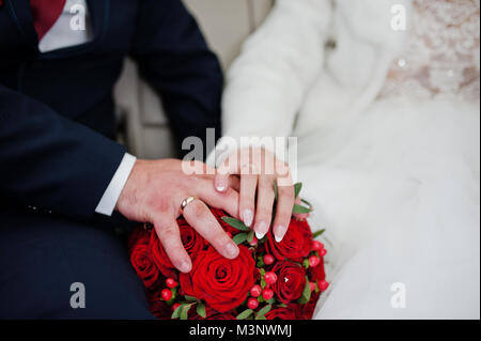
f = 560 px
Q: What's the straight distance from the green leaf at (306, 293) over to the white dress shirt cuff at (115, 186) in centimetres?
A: 25.5
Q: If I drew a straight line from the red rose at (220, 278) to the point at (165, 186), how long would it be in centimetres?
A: 13.6
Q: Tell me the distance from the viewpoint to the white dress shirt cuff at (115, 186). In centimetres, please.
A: 66.8
